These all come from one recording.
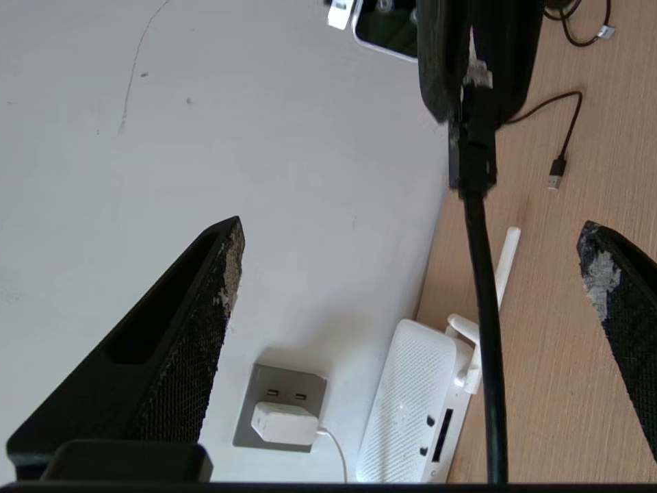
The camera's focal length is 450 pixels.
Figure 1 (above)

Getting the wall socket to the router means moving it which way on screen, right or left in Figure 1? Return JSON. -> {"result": "right"}
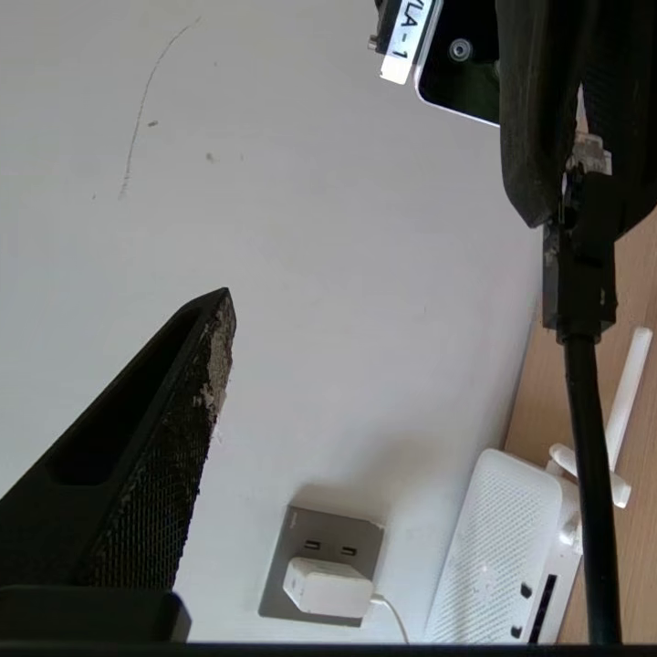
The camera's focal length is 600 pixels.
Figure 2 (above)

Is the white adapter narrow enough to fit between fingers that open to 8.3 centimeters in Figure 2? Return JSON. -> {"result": true}
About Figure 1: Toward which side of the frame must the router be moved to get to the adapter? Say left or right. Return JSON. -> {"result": "left"}
